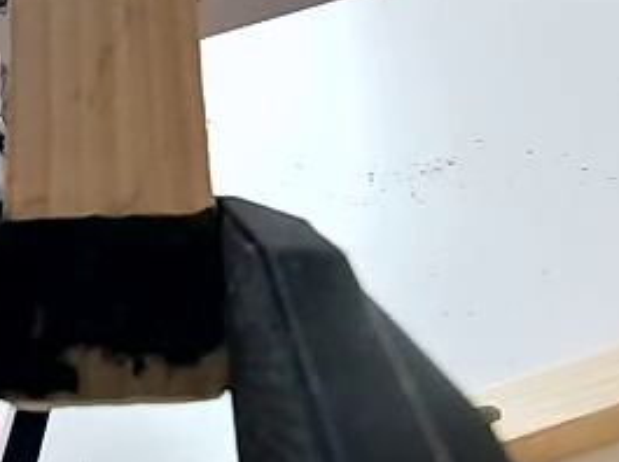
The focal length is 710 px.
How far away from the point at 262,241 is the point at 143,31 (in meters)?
0.045

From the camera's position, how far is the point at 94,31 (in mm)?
106

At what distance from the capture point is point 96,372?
0.093 m

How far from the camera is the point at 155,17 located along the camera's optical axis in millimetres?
109

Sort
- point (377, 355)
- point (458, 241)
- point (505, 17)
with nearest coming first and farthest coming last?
point (377, 355) < point (458, 241) < point (505, 17)

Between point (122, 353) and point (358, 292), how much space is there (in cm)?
3.5

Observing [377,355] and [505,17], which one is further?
[505,17]

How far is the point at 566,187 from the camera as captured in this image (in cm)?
50.9

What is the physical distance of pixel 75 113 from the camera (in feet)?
0.330

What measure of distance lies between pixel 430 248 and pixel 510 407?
0.137m

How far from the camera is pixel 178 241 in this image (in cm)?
9.7

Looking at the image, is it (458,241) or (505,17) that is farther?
(505,17)

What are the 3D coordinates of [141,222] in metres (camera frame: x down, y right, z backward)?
(-0.001, -0.023, -0.097)

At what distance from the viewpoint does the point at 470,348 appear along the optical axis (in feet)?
1.366

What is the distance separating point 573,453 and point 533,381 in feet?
0.125

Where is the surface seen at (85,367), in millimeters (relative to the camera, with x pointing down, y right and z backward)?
(19, -30, -93)

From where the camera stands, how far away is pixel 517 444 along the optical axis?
0.352 meters

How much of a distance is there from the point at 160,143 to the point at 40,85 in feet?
0.070

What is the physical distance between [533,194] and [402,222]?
8.3 centimetres

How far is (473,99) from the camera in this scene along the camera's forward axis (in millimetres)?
626

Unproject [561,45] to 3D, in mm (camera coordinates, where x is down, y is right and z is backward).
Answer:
(-162, 210, -668)

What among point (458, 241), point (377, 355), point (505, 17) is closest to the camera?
point (377, 355)
